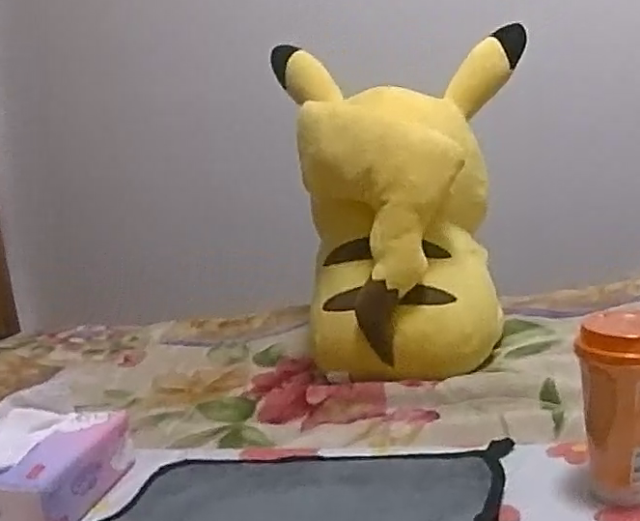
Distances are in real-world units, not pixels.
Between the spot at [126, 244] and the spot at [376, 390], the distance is 1368 millimeters.
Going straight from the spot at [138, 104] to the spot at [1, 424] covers 1460 millimeters.
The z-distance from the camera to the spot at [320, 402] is 791 millimeters.
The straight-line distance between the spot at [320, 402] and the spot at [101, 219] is 1392 millimeters.
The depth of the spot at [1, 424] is 585 millimeters.
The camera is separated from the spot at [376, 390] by 795 millimeters.
